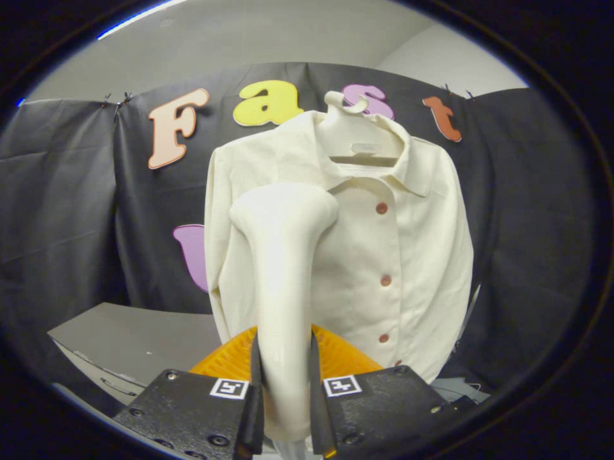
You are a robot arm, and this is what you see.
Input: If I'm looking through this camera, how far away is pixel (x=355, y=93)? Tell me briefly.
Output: The camera's distance to pixel (x=355, y=93) comes out to 59.9 centimeters.
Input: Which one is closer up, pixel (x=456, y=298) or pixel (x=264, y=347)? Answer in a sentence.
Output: Comparing how far pixel (x=456, y=298) and pixel (x=264, y=347) are from the camera, the nearer is pixel (x=264, y=347).
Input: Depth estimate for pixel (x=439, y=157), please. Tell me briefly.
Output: The picture puts pixel (x=439, y=157) at a depth of 26.6 centimeters.
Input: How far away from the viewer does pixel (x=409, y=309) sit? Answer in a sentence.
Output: Relative to the camera, pixel (x=409, y=309) sits at a depth of 23.5 centimeters.
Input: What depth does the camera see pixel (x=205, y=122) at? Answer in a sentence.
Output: From the viewpoint of this photo, pixel (x=205, y=122) is 54.9 centimeters away.
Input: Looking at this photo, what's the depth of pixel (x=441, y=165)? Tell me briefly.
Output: In camera coordinates, pixel (x=441, y=165) has a depth of 26.3 centimeters.
